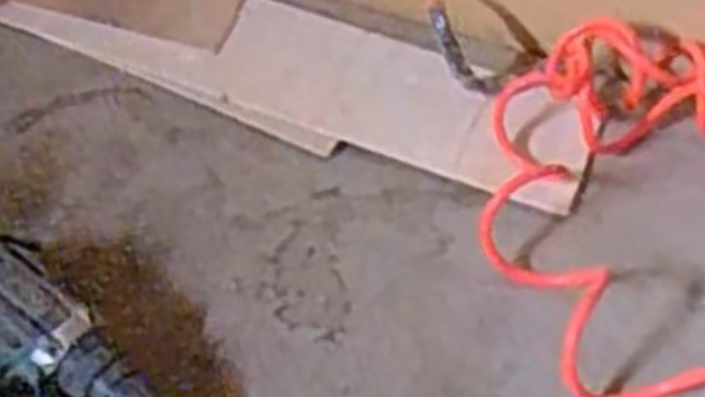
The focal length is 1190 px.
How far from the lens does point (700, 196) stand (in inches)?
37.30

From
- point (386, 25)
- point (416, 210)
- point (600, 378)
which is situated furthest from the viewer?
point (386, 25)

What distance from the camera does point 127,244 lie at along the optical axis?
2.907 ft

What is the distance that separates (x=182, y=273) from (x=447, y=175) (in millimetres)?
228

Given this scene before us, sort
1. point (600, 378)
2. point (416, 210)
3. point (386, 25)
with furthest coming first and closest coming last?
point (386, 25), point (416, 210), point (600, 378)

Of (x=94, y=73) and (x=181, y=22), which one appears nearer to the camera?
(x=94, y=73)

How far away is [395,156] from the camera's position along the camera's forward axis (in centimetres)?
96.7

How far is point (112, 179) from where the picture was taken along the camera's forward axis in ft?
3.02

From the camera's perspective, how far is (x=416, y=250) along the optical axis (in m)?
0.92

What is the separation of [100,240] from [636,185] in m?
0.42

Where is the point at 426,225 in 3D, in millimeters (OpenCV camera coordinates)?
(56, 20, 927)

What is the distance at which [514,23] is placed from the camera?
3.439 feet

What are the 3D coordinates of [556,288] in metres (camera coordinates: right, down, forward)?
(0.146, 0.065, 0.887)

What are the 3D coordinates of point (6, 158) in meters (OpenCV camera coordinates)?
(-0.279, -0.032, 0.942)

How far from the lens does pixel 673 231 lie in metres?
0.93

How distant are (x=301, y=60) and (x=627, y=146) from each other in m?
0.28

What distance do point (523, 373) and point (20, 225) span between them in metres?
0.38

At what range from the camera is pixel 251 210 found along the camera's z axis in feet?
3.05

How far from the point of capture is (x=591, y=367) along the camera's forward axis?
85.1 cm

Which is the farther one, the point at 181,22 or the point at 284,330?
the point at 181,22

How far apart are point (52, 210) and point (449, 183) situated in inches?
12.24

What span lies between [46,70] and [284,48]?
207 millimetres

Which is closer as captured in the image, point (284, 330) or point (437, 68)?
point (284, 330)
